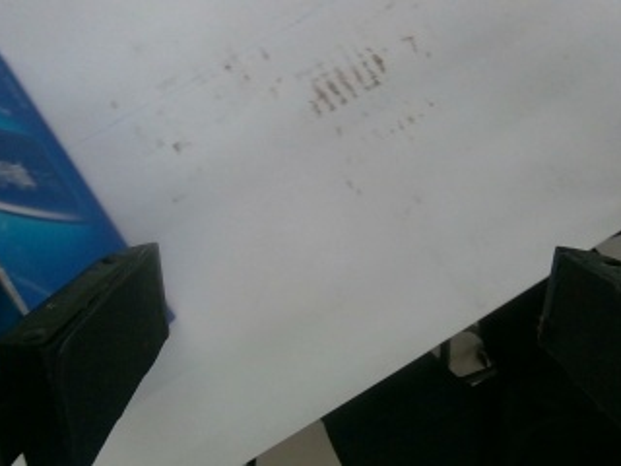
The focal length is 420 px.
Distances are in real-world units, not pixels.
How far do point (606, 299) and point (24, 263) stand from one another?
8.68 inches

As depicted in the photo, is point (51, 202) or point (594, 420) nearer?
point (51, 202)

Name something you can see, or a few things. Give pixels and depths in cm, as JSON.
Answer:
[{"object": "blue carton", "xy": [6, 166], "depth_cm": 22.5}]

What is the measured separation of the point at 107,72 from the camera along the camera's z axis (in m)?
0.33

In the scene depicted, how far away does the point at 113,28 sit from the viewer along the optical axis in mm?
326

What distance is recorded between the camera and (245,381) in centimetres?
35.5

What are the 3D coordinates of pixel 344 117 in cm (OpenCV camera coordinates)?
(2.8, -9.6, 35.1)

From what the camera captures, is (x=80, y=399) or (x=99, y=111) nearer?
(x=80, y=399)

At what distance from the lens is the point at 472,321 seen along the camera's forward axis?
1.231ft

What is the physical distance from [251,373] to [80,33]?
11.99 inches

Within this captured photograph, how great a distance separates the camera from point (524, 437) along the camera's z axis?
0.44 meters

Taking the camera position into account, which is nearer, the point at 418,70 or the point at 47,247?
the point at 47,247

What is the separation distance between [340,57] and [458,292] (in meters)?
0.23

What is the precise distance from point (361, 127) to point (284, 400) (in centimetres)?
24.2

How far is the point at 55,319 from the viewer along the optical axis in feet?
0.21

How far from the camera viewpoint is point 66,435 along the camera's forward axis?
62mm

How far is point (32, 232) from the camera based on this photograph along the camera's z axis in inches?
8.37

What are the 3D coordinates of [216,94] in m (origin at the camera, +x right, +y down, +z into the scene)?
(-0.076, -0.112, 0.338)
